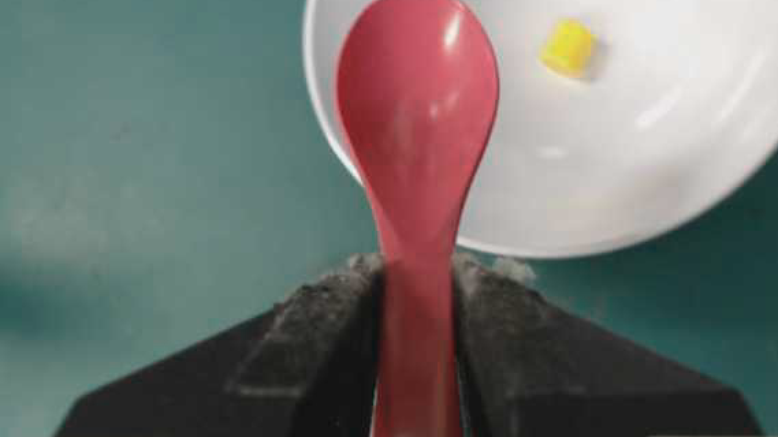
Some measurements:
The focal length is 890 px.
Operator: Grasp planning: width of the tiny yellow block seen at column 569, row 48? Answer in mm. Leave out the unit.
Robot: 16
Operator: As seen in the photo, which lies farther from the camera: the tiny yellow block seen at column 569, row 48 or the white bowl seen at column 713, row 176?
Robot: tiny yellow block
